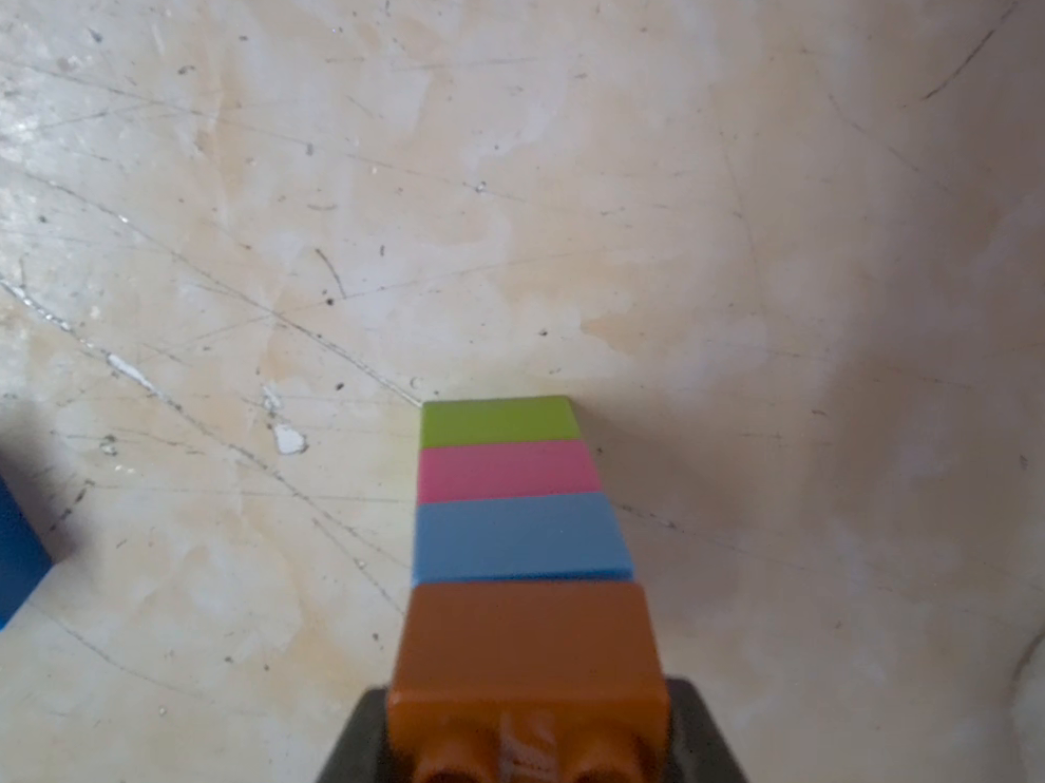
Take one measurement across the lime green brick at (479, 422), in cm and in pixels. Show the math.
True size ≈ 3.1 cm
Opposite edges: (420, 426), (574, 417)
Size in the image = √((574 - 420)² + (426 - 417)²) = 154 px
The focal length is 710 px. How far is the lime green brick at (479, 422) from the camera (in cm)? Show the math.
Distance from the camera = focal length × true size / size in the image = 710 × 3.1 / 154 = 14.3 cm
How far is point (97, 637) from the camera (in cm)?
15.9
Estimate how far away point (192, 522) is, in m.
0.153
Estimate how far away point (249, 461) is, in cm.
15.0
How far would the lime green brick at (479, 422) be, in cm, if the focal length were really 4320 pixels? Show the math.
Distance from the camera = focal length × true size / size in the image = 4320 × 3.1 / 154 = 87.0 cm
